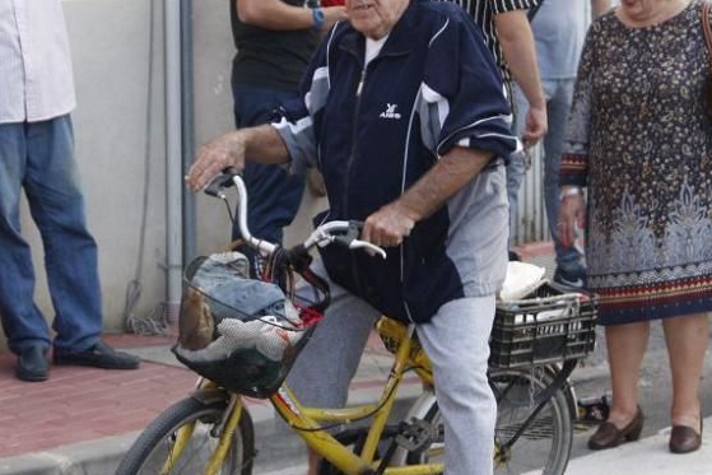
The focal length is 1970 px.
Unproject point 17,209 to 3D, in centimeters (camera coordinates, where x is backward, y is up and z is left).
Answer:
(-788, 11, 136)

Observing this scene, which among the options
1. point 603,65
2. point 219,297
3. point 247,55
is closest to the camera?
point 219,297

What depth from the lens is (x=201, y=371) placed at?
5.15m

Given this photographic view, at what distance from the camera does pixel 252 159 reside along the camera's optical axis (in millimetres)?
5644

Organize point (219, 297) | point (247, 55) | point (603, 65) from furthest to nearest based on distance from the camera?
point (247, 55) > point (603, 65) > point (219, 297)

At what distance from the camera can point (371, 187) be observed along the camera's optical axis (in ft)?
17.9

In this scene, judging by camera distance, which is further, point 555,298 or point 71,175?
point 71,175

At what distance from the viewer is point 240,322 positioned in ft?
16.7

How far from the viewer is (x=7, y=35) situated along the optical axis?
25.5ft

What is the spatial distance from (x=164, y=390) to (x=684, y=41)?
2404 millimetres

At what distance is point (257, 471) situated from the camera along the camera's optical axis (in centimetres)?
700

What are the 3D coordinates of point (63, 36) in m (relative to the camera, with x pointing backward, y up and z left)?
(-8.00, 0.82, 1.19)

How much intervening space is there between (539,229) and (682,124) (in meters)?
4.17

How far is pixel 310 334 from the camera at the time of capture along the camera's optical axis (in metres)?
5.34

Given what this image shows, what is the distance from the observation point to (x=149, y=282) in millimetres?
8874

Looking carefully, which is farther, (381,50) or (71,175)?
(71,175)

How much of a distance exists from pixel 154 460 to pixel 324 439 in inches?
19.8

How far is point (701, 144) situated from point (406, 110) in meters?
1.91

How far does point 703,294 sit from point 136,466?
2.63 m

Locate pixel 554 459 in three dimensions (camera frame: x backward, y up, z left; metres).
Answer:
(-6.16, -0.69, -0.62)

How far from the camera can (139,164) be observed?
8.78 meters

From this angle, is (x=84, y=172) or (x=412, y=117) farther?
(x=84, y=172)

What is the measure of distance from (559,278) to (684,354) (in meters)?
2.38
